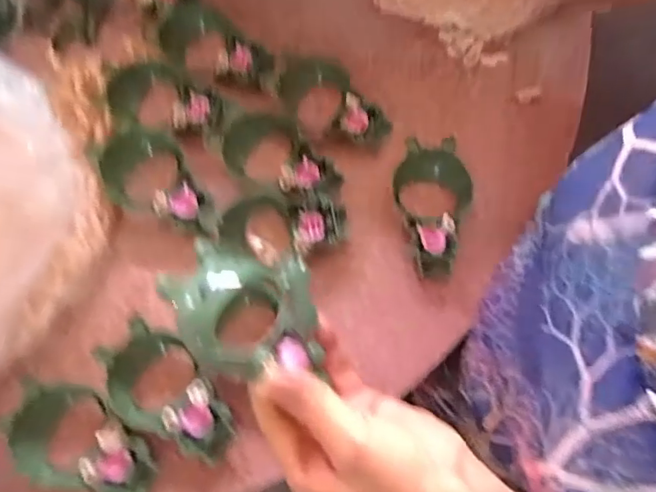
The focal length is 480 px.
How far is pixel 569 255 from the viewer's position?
9.63 inches

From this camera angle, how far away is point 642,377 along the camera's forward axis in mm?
192

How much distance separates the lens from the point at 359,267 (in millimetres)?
357

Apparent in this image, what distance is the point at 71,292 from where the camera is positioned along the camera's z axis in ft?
1.08

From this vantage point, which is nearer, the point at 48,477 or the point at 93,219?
the point at 48,477

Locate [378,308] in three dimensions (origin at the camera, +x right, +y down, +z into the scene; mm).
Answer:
(37, 46, 352)

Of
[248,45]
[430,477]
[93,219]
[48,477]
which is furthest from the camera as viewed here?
[248,45]

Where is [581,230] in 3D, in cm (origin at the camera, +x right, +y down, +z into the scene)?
(12.6, -0.8, 24.0)

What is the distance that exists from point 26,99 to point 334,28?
0.852ft

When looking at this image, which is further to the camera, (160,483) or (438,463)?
(160,483)

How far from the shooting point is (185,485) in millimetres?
307

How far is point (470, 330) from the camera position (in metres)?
0.34

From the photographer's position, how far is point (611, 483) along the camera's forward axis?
0.652 ft

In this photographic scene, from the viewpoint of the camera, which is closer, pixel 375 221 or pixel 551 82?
pixel 375 221

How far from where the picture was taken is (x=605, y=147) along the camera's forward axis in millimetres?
270

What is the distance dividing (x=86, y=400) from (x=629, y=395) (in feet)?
1.02

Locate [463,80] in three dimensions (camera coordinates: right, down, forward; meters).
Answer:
(0.115, -0.141, 0.410)

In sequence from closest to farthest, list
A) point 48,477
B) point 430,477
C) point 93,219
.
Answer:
point 430,477 < point 48,477 < point 93,219

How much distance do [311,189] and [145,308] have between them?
5.87 inches

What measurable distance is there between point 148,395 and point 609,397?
0.867ft

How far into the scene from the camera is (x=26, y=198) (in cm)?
29.4

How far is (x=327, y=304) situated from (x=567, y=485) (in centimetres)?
18.4

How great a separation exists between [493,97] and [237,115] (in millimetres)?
216
